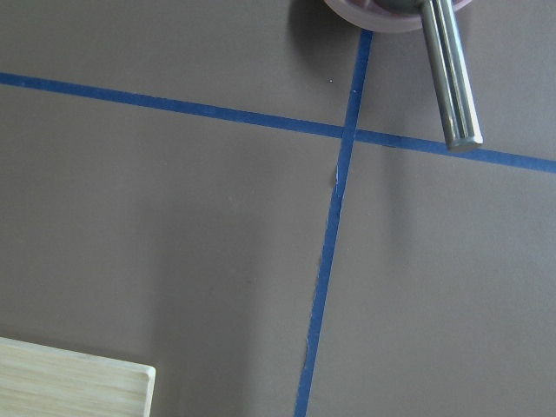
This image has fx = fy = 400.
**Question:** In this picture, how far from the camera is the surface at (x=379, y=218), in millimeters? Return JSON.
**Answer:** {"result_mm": 340}

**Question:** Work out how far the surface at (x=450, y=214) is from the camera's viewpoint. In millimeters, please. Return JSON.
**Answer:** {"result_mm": 338}

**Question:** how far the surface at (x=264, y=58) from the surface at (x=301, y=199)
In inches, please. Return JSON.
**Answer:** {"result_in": 4.9}

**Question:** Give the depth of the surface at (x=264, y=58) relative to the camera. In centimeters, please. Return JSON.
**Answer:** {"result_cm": 34.4}

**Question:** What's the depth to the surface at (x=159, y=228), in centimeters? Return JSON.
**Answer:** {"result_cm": 34.8}

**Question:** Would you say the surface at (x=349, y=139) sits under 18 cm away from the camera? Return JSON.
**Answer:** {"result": false}

